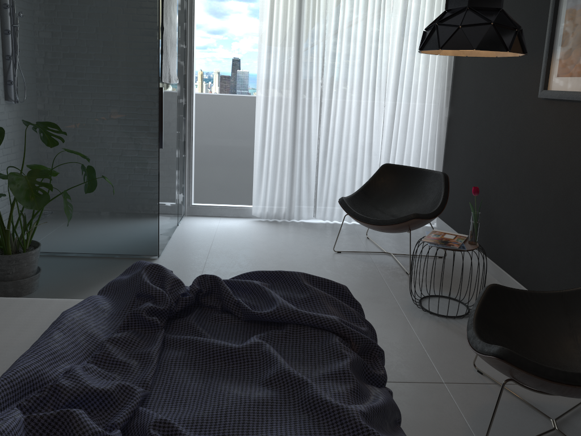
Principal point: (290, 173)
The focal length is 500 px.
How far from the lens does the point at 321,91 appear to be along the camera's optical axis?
471cm

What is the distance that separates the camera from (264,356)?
1.47 m

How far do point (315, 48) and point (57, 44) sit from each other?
2.22 m

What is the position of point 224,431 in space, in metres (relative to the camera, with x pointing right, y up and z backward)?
(-0.16, -0.63, -1.23)

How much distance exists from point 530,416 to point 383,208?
2223 mm

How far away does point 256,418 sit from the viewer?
4.14ft

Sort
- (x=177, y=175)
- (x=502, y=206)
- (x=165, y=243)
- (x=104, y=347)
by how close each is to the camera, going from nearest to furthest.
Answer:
(x=104, y=347), (x=502, y=206), (x=165, y=243), (x=177, y=175)

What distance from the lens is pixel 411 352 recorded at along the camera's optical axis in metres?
2.62

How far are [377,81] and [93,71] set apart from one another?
8.30 feet

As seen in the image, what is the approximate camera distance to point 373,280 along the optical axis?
3.55m

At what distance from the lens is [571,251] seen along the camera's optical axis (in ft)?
9.28

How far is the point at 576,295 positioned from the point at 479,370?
59 centimetres

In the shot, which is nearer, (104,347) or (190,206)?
(104,347)

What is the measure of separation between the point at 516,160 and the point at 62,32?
3.26m

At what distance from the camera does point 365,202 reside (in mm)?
4235

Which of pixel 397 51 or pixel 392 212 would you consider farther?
pixel 397 51

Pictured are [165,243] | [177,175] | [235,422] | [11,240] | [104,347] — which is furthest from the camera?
[177,175]

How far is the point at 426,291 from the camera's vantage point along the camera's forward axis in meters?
3.36

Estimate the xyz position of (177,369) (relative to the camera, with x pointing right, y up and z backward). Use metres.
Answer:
(-0.33, -0.58, -1.48)

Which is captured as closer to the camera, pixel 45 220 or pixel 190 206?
pixel 45 220

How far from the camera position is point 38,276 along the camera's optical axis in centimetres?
312

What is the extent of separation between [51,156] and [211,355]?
2.64 metres

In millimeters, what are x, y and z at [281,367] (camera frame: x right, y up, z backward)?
(-26, -542, -1404)
